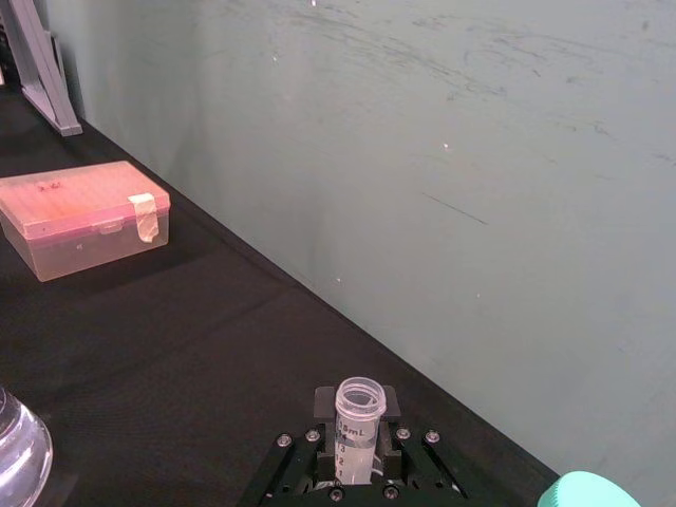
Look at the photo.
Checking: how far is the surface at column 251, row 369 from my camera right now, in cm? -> 32.3cm from the camera.
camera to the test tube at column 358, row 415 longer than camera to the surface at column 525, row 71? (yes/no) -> no
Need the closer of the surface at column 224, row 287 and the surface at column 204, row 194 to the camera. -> The surface at column 224, row 287 is nearer.
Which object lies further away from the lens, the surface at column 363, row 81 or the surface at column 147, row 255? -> I'd go with the surface at column 363, row 81.
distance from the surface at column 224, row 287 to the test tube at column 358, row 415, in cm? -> It comes to 27.0cm.
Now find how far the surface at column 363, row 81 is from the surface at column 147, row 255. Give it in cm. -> ~46.9cm
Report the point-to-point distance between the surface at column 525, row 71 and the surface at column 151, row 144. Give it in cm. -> My estimate is 105.5cm.
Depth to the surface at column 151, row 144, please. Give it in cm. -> The camera is 122.3cm from the surface at column 151, row 144.
